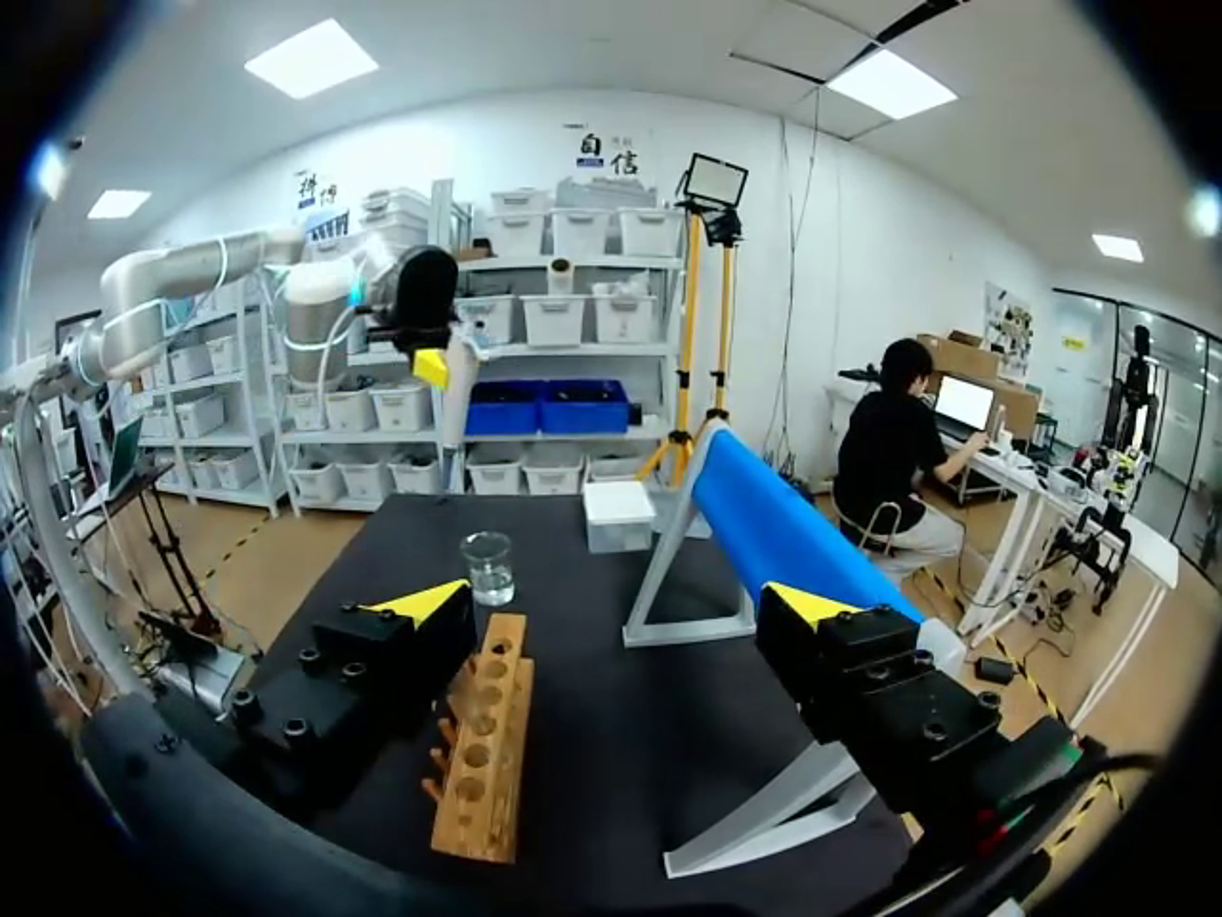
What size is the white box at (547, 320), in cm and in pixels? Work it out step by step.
True span: about 23.9 cm
Edges: (527, 320), (581, 320)
Apparent span = 581 - 527 = 54 px
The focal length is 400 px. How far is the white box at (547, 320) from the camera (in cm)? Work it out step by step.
Distance from the camera = focal length * true span / apparent span = 400 * 23.9 / 54 = 177.0 cm
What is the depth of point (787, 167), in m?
2.036
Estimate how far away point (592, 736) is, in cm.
31.4
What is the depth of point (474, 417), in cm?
183.3
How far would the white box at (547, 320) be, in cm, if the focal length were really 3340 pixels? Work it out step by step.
Distance from the camera = focal length * true span / apparent span = 3340 * 23.9 / 54 = 1478.3 cm
